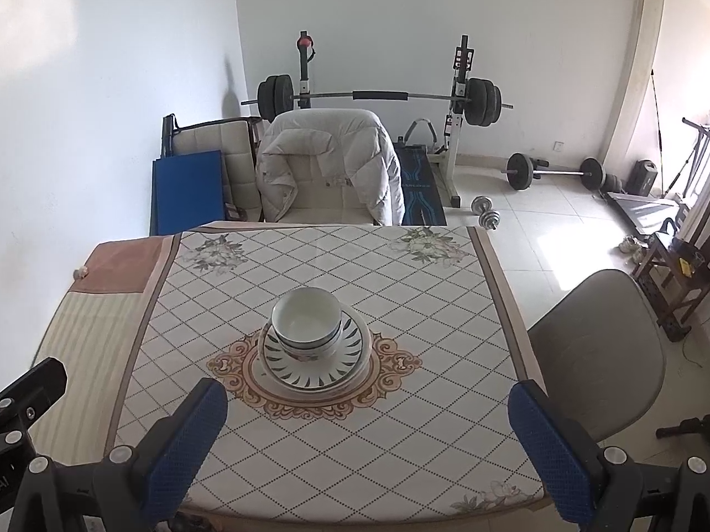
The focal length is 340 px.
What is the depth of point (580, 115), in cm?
217.3
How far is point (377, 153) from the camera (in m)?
1.242
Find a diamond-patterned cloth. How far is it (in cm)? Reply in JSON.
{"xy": [434, 451], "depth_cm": 50.6}
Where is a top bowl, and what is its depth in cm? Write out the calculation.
Position in the image: (306, 319)
Endpoints: (271, 318), (340, 318)
Apparent span = 340 − 271 = 69 px
Physical span ≈ 11.5 cm
Distance from the camera = focal length × physical span ÷ apparent span = 340 × 11.5 ÷ 69 = 56.7 cm
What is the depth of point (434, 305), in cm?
71.4
